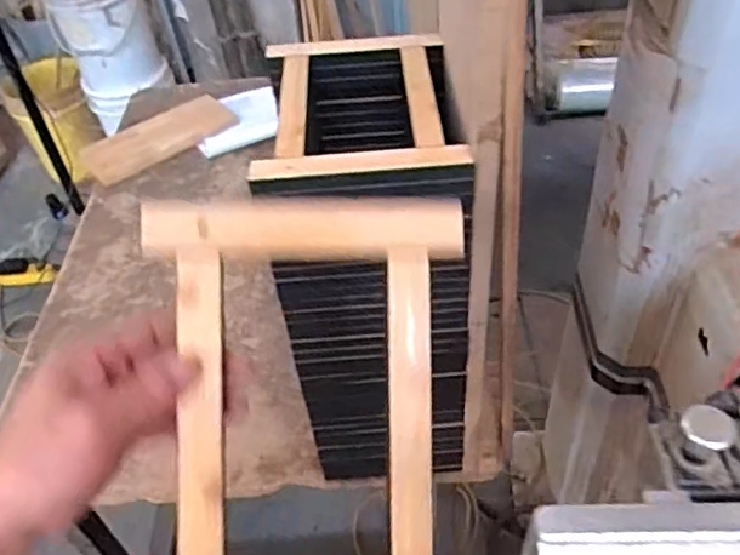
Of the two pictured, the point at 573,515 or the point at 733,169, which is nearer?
the point at 573,515

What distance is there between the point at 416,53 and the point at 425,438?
439 mm

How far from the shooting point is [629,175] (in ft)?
3.02

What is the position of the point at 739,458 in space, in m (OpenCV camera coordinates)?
(0.152, 0.075, 0.281)

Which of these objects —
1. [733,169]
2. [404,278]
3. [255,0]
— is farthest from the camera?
[255,0]

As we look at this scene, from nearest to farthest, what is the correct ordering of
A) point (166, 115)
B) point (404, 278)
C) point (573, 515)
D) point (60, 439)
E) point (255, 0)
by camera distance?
1. point (573, 515)
2. point (60, 439)
3. point (404, 278)
4. point (166, 115)
5. point (255, 0)

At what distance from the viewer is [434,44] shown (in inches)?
27.72

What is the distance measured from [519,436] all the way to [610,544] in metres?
1.57

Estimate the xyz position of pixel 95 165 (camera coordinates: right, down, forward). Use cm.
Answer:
(-59.9, -24.5, 148.9)

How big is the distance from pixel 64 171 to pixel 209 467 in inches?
96.66

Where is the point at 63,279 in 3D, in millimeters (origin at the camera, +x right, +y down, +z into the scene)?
(-571, 3, 1272)

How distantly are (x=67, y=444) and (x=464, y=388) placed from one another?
521 millimetres

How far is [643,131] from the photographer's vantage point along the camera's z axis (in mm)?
853

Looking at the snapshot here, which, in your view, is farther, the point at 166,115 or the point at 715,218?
the point at 166,115

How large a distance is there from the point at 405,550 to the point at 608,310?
0.76 m

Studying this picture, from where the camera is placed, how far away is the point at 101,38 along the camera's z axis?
7.963 ft

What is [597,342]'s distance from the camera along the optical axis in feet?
3.79

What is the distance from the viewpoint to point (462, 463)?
2.945 ft

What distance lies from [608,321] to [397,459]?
77.4 centimetres

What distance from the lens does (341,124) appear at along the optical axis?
74.5 cm

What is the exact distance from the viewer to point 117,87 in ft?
8.53

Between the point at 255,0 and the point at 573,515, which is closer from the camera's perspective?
the point at 573,515

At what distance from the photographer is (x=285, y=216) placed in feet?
1.34
